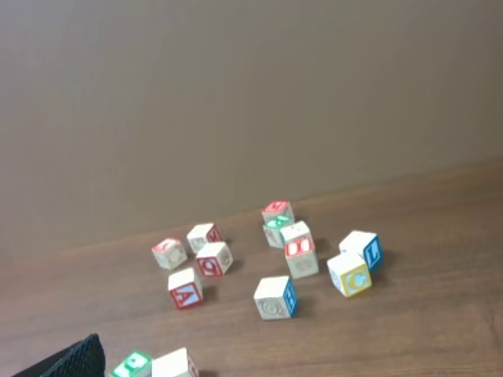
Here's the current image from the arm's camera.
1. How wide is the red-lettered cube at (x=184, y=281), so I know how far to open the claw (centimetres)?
3.3cm
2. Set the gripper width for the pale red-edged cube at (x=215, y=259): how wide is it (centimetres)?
4.3cm
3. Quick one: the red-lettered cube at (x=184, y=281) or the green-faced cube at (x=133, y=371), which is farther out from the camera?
the red-lettered cube
